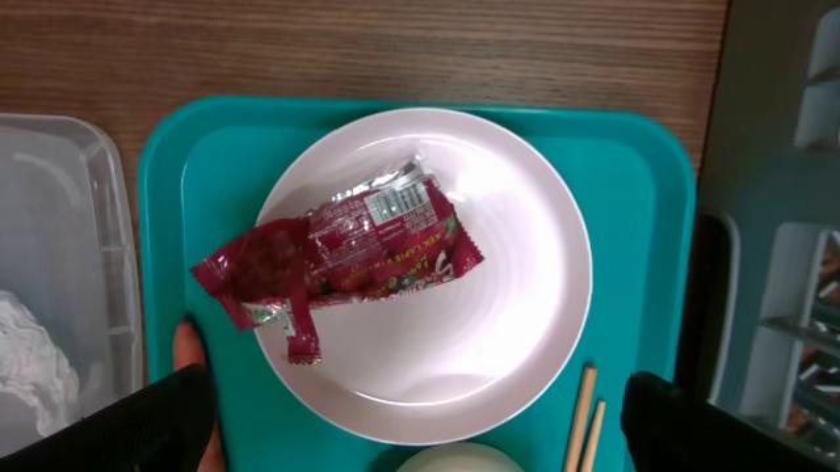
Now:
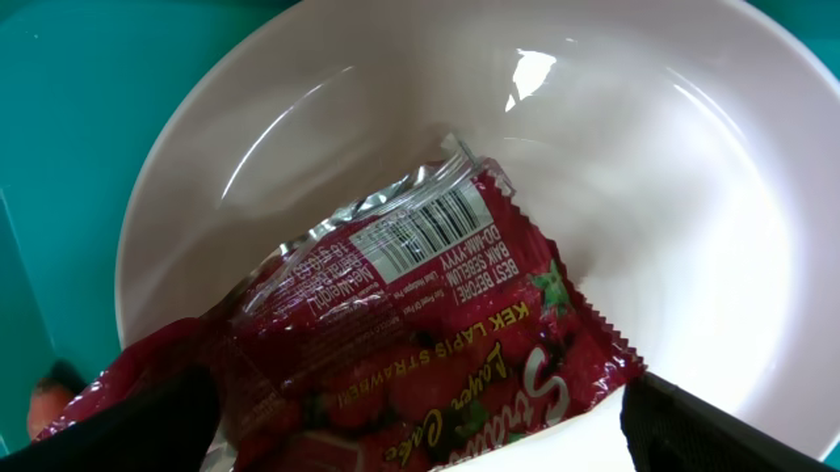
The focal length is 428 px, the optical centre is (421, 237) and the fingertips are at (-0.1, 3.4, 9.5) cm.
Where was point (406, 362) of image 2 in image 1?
[380, 263]
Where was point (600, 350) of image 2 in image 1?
[469, 252]
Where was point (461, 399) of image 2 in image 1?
[405, 274]
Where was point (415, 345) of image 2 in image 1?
[385, 256]
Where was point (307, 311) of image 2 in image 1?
[335, 234]
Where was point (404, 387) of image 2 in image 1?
[378, 271]
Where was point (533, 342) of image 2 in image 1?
[440, 250]
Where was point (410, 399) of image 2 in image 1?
[381, 275]
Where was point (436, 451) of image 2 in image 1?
[392, 289]
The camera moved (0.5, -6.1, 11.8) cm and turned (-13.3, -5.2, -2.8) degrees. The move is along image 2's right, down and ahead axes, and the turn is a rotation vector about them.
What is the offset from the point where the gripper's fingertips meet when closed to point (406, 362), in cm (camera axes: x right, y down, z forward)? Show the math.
Match in image 1: (380, 263)
Lens distortion: small
Corrected for the turn = (380, 263) rotated by (13.3, 5.2, 2.8) degrees = (420, 162)
Disparity in y = 162 - 362 = -200 px
Pixels from centre = 162 - 237 = -75 px
Depth = (focal length * move down - pixels from centre * move ahead) / disparity = (428 * (-6.1) - (-75) * 11.8) / (-200) = (-2610.8 - (-885)) / (-200) = -1725.8 / (-200) = 8.6 cm
Right of the camera = (x - centre x) * depth / focal length = (406 - 421) * 8.6 / 428 = -0.3 cm
Down from the camera = (y - centre y) * depth / focal length = (362 - 237) * 8.6 / 428 = 2.5 cm
Offset = (right, down, depth) - fingertips = (-0.3, 2.5, 8.6) - (-0.1, 3.4, 9.5) = (-0.2, -0.9, -0.9) cm
Between the fingers? maybe
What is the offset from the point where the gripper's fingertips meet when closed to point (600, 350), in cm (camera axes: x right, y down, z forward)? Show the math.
Match in image 1: (469, 252)
Lens distortion: small
Corrected for the turn = (469, 252) rotated by (13.3, 5.2, 2.8) degrees = (512, 154)
Disparity in y = 154 - 350 = -196 px
Pixels from centre = 154 - 237 = -83 px
Depth = (focal length * move down - pixels from centre * move ahead) / disparity = (428 * (-6.1) - (-83) * 11.8) / (-196) = (-2610.8 - (-979.4)) / (-196) = -1631.4 / (-196) = 8.3 cm
Right of the camera = (x - centre x) * depth / focal length = (600 - 421) * 8.3 / 428 = 3.5 cm
Down from the camera = (y - centre y) * depth / focal length = (350 - 237) * 8.3 / 428 = 2.2 cm
Offset = (right, down, depth) - fingertips = (3.5, 2.2, 8.3) - (-0.1, 3.4, 9.5) = (3.6, -1.2, -1.2) cm
Between the fingers? maybe
